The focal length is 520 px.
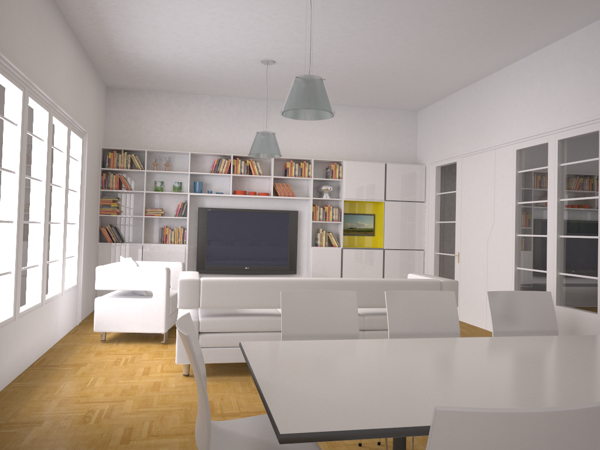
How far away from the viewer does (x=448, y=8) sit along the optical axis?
16.7ft

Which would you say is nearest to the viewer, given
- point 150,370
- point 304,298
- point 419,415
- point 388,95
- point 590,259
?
point 419,415

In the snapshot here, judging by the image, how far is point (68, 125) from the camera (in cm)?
590

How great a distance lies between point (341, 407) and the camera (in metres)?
1.69

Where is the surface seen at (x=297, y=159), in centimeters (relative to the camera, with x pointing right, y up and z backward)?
(-3, 92, -865)

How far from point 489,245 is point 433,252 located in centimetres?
166

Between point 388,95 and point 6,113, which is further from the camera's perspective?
point 388,95

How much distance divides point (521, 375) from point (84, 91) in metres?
6.25

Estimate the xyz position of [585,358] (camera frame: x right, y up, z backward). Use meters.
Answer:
(1.36, -0.68, -2.47)

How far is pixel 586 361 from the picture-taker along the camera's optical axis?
2.40 meters

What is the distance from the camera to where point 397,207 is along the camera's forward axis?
8.91 m

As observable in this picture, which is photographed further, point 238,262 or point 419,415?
point 238,262

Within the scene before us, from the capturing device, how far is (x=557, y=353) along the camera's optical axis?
8.36 feet

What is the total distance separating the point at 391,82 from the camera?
767 cm

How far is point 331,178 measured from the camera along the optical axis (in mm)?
8760

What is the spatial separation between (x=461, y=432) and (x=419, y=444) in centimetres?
231

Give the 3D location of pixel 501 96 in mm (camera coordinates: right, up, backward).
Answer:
(2673, 1556, -6900)

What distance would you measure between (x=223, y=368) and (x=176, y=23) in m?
3.65

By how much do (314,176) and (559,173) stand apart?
4.10 m

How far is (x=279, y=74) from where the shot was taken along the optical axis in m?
7.42

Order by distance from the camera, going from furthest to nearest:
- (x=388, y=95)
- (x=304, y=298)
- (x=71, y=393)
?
(x=388, y=95)
(x=71, y=393)
(x=304, y=298)

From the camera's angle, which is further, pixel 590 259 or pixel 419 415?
pixel 590 259

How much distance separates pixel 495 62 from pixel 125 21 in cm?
452
